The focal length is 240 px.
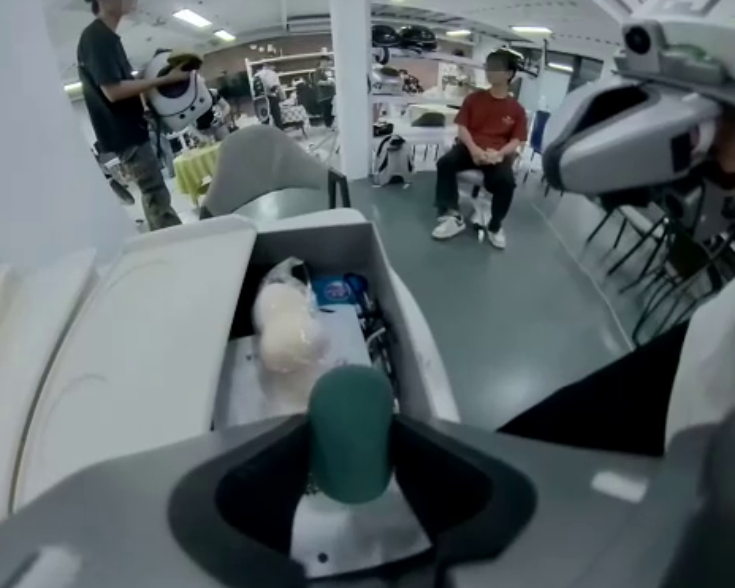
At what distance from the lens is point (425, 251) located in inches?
58.58

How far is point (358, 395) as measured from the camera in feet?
0.318

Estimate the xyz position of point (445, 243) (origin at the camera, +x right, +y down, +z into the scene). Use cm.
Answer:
(52.4, -33.7, 154.9)

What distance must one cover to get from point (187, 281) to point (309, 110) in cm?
449.3

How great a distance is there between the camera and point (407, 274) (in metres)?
1.348

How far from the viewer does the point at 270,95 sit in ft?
9.787

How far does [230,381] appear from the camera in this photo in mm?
138

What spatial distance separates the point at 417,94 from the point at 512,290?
6.222ft

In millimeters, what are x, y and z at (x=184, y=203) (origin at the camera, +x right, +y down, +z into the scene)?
(-2174, -1105, 2293)

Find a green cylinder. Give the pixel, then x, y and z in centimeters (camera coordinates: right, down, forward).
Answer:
[352,431], at (-0.5, 5.6, 8.9)

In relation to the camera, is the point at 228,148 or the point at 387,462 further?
the point at 228,148

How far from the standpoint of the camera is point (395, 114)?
251.2 cm

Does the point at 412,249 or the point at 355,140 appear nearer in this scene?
the point at 412,249

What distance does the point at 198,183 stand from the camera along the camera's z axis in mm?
1955

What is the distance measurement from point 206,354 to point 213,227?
0.118 m

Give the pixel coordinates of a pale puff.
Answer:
(284, 330)

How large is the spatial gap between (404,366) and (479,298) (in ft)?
4.166

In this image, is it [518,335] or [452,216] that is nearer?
[518,335]

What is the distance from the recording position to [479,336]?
1108 millimetres

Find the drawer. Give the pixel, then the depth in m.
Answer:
(407, 355), 0.128 m
